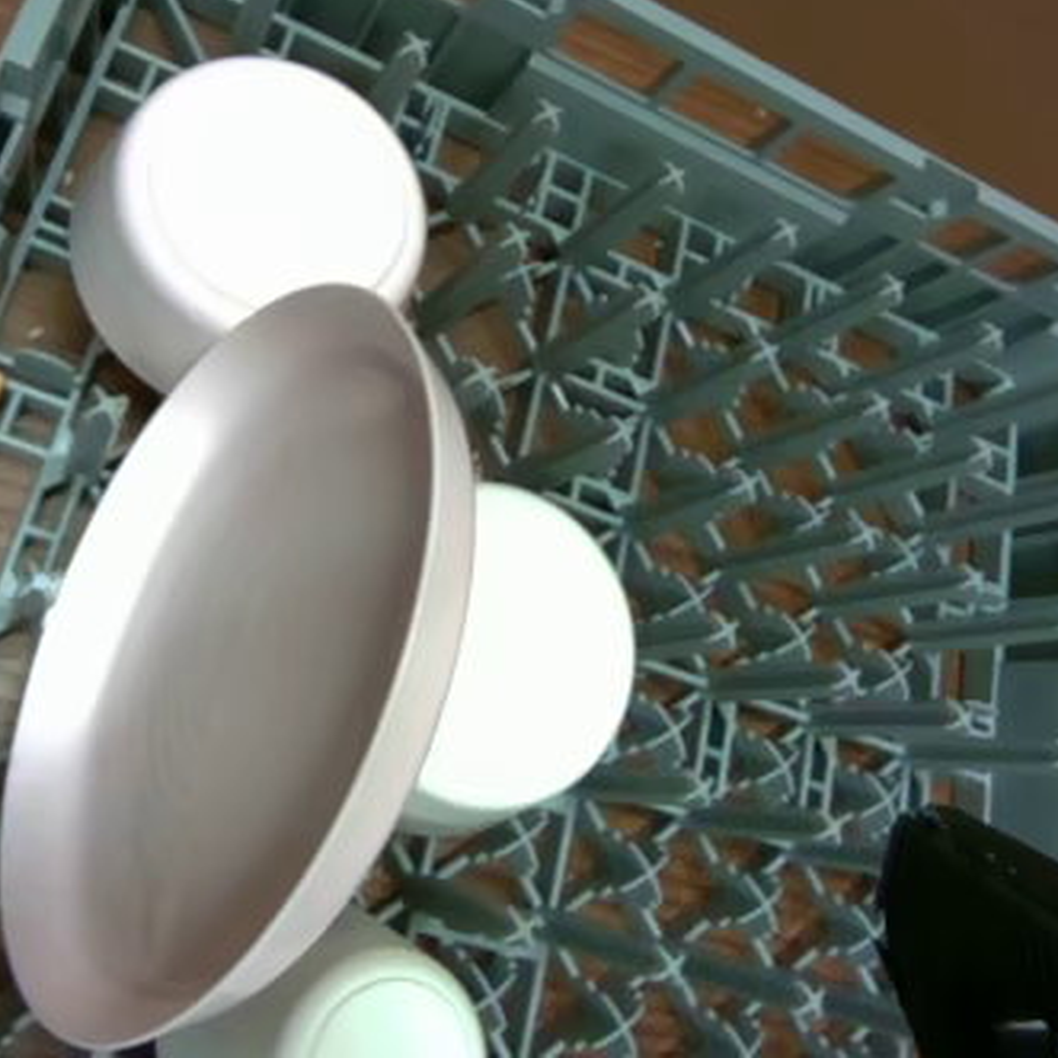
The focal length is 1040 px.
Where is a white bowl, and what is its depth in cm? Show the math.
Location: (250, 196)
Opposite edges: (73, 267), (405, 150)
Span in pixels = √((405 - 73)² + (267 - 150)²) = 352 px
Actual span ≈ 11.0 cm
Depth = focal length × actual span / span in pixels = 1040 × 11.0 / 352 = 32.5 cm
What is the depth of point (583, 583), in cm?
32.1
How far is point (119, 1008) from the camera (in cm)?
21.9
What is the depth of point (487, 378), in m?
0.41
